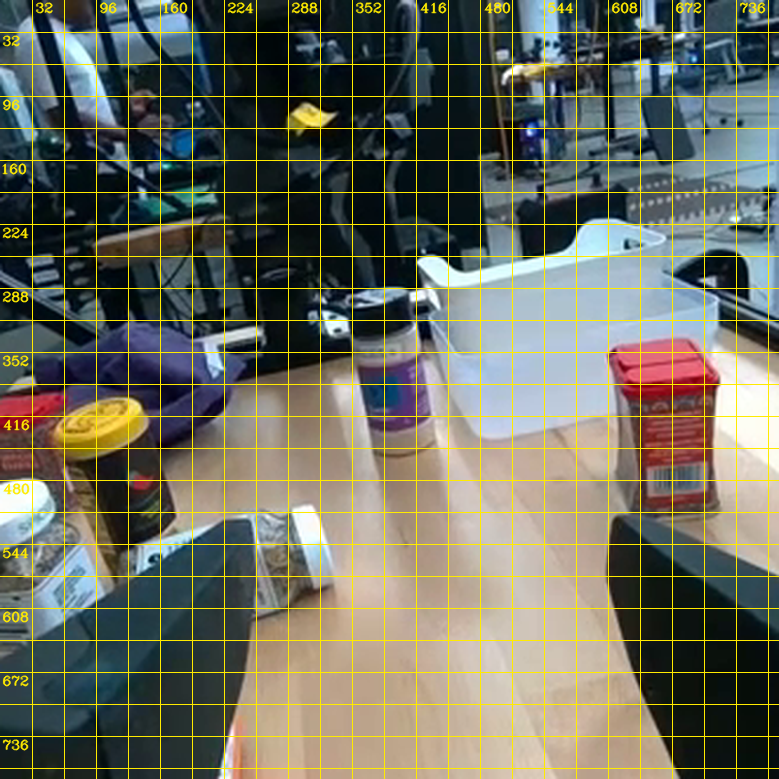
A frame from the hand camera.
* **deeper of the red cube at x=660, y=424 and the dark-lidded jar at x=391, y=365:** the dark-lidded jar
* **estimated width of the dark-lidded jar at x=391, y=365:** 4.8 cm
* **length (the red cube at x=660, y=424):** 9.8 cm
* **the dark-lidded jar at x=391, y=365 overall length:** 11.9 cm
